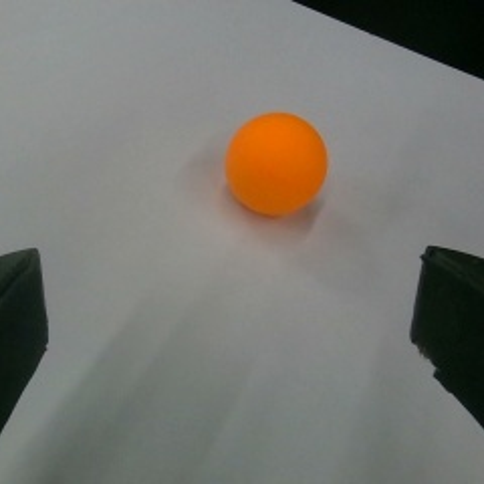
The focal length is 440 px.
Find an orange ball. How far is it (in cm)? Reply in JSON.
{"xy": [275, 152], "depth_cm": 15.9}
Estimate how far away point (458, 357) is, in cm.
7.2
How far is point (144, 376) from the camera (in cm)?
13.4
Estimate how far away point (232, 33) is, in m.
0.275
